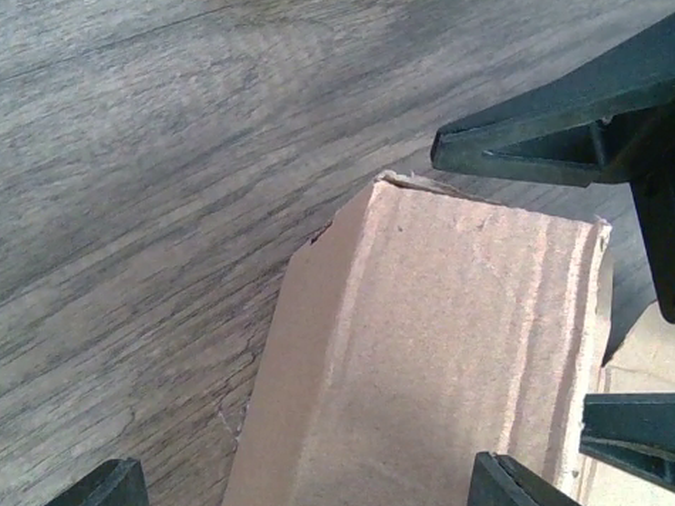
The point at (614, 478) has a depth from the camera of 0.233 m.
The z-distance from the camera to the point at (387, 182) is 0.122 m.
The distance from the camera to the point at (223, 415) is 0.189 m.
The distance from the camera to the point at (166, 164) is 0.198 m.
Of the two, the point at (358, 238) and the point at (645, 383), the farther is the point at (645, 383).
From the lens, the point at (328, 240) is about 0.144 m away.
Measured in 3D, the distance from the point at (166, 164) to the point at (223, 415) is 0.091 m.
